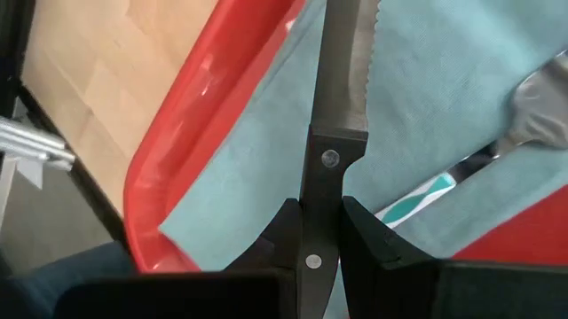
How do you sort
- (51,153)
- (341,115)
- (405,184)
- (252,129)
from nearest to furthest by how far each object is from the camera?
(341,115) → (405,184) → (252,129) → (51,153)

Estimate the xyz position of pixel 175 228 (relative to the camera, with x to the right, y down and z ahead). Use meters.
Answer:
(-0.076, 0.044, 0.191)

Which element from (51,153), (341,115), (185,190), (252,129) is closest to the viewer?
(341,115)

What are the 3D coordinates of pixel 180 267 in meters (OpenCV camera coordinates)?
(-0.077, 0.075, 0.204)

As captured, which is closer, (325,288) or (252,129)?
(325,288)

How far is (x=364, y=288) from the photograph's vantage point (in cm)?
7.1

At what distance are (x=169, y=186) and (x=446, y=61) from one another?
0.575 feet

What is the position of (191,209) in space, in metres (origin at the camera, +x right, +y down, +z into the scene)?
(-0.062, 0.031, 0.183)

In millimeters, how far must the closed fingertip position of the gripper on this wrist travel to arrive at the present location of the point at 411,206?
42

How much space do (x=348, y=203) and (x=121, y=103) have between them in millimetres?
194

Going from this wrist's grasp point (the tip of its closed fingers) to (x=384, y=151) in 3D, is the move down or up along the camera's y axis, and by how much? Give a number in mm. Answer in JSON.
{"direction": "up", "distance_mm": 23}

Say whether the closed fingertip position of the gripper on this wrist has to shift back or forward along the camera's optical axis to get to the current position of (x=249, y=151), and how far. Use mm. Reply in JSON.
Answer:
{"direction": "forward", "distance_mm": 48}

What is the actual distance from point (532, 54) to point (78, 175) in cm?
32.2

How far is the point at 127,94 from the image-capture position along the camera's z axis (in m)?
0.208

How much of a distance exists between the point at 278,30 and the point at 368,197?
0.089m

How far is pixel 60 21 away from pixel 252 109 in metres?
0.203

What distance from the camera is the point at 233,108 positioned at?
0.159 meters

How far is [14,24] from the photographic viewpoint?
0.248m

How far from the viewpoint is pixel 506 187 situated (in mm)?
105

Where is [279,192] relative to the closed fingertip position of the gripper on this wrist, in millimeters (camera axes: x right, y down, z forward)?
(-16, -2, 44)

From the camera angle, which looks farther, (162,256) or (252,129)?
(162,256)

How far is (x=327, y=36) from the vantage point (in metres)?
0.097

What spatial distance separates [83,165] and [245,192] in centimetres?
18.0

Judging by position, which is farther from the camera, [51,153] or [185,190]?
[51,153]

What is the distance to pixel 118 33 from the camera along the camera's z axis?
201mm

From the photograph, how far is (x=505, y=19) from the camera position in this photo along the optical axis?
97 mm

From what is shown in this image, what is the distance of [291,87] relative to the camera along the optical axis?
0.452 feet
